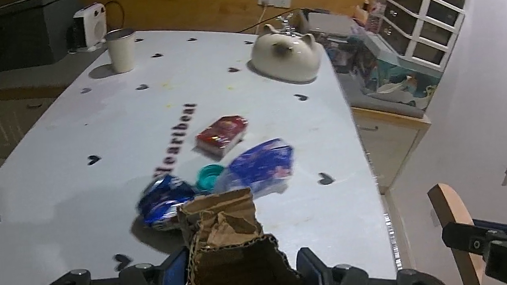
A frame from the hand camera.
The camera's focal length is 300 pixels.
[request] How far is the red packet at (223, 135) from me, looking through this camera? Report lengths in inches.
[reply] Around 19.3 inches
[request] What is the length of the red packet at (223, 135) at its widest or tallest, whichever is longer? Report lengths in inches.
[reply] Around 3.8 inches
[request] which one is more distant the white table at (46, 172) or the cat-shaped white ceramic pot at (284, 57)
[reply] The cat-shaped white ceramic pot
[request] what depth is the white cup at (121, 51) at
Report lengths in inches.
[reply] Around 25.6 inches
